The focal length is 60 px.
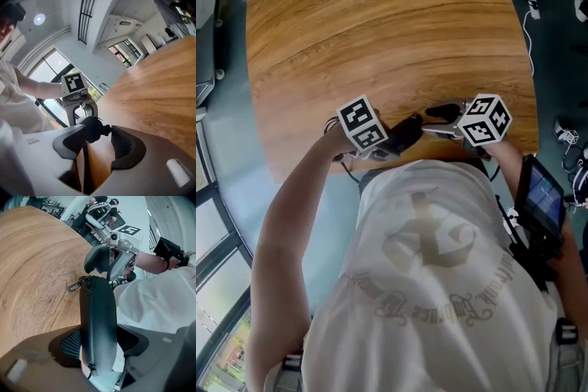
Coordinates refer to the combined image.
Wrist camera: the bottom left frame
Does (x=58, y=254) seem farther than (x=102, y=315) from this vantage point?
Yes

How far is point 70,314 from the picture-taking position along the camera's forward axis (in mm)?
141

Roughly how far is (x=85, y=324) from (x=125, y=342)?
0.06 meters

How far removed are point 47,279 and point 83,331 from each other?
14.8 cm

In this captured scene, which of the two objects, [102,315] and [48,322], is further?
[48,322]

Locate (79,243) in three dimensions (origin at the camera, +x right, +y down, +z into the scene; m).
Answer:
(-0.100, -0.283, 0.252)

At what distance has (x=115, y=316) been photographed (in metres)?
0.08

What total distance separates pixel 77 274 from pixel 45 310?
0.473ft

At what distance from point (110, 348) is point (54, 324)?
126 millimetres

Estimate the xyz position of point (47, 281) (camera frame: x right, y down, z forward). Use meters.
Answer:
(-0.128, -0.033, 0.116)

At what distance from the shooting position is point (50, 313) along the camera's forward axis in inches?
4.18

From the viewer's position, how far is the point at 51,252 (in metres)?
0.14

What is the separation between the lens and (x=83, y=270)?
0.22 metres

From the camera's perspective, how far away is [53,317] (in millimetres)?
109

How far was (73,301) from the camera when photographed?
6.17 inches

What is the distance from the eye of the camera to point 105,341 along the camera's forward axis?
0.199 ft

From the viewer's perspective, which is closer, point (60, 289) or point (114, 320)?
point (114, 320)
